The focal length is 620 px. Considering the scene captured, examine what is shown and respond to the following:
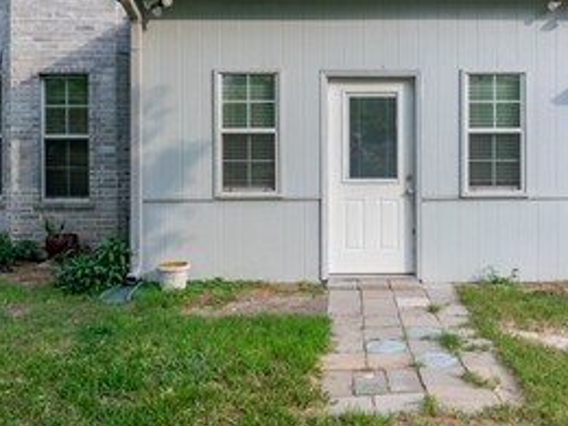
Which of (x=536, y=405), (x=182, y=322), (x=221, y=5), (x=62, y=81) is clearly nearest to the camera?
(x=536, y=405)

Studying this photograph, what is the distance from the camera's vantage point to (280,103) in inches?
255

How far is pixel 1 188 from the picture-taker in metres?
8.53

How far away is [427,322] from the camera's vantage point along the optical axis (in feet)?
18.0

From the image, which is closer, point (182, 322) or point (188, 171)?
point (182, 322)

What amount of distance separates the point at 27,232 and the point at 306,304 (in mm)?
4237

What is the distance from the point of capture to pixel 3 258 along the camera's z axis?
7622 millimetres

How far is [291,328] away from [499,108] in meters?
3.42

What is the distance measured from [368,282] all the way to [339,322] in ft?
4.29

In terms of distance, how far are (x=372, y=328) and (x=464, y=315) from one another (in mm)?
927

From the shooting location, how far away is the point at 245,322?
532cm

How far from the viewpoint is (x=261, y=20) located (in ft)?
20.8

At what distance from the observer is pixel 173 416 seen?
11.9 feet

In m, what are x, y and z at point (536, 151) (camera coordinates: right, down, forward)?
(2.73, -0.69, 6.67)

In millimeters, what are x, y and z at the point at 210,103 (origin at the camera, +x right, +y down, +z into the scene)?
(-786, -1191, 6484)

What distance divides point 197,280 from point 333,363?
2.55 m

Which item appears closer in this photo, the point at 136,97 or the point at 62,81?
the point at 136,97

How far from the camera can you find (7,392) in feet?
13.0

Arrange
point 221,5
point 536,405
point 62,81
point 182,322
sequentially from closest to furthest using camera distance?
1. point 536,405
2. point 182,322
3. point 221,5
4. point 62,81

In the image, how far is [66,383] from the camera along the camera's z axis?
13.3 ft

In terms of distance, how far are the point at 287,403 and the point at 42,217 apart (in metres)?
5.51

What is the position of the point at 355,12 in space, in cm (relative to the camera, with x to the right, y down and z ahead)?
(76, -216, 634)

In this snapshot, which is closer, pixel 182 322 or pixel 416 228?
pixel 182 322
